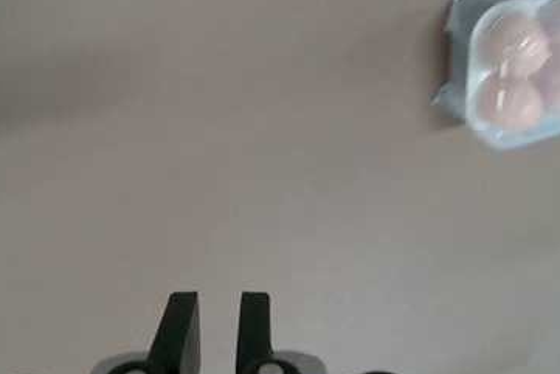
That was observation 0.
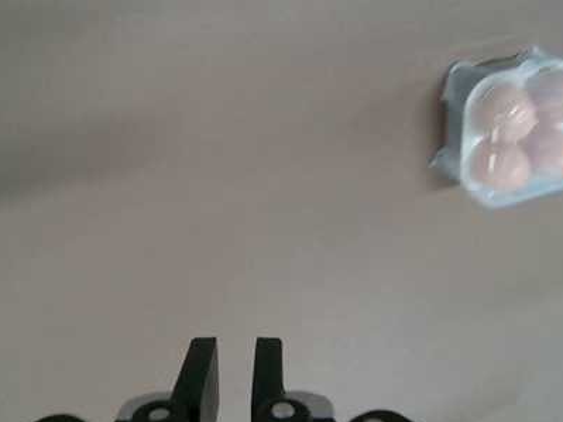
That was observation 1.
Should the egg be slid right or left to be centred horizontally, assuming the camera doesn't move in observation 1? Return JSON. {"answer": "left"}
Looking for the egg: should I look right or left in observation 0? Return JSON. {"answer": "right"}
